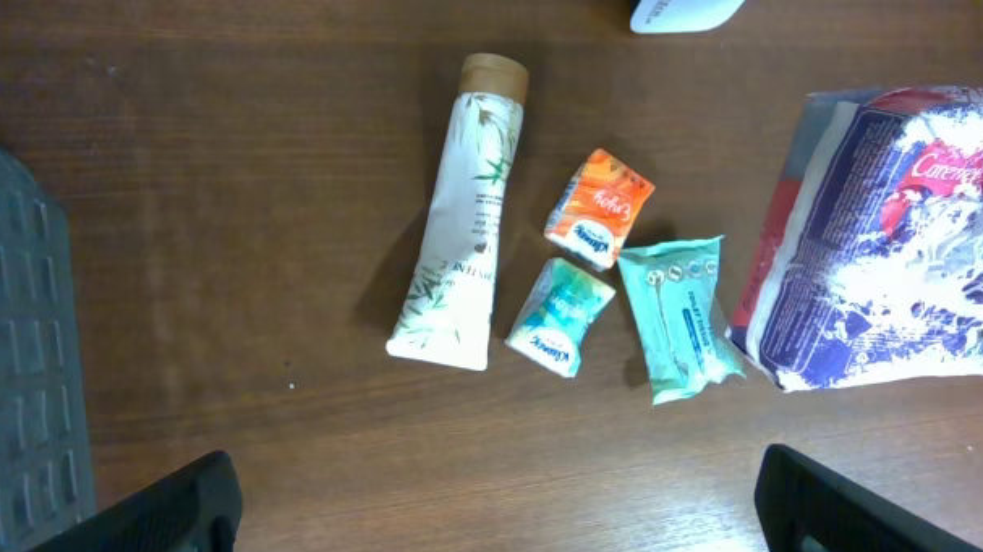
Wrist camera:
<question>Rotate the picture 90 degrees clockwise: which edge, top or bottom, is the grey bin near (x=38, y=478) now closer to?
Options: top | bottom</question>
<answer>top</answer>
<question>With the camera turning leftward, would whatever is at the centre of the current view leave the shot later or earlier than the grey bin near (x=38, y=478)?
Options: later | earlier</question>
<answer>earlier</answer>
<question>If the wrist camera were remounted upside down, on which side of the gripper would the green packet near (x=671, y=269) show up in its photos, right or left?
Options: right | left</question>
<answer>left</answer>
